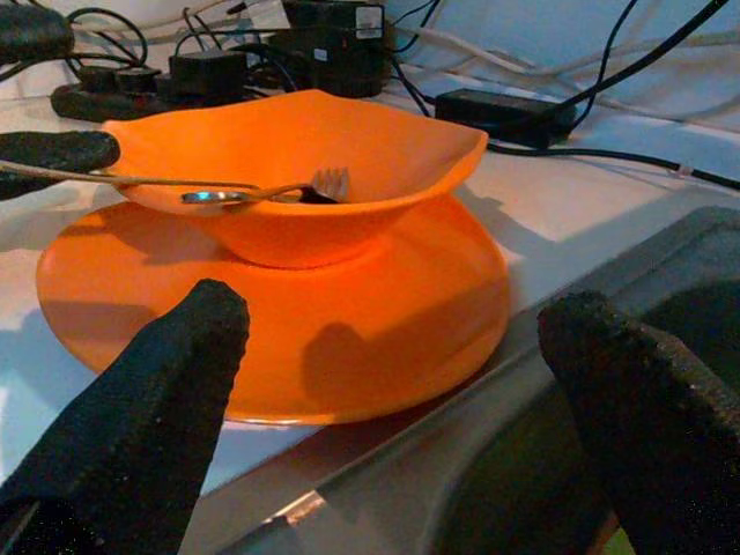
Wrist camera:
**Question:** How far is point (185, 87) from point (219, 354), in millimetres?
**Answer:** 420 mm.

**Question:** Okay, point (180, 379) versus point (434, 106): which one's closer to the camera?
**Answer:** Point (180, 379).

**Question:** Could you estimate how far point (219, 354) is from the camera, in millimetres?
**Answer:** 80 mm.

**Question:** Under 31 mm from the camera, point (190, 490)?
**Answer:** No.

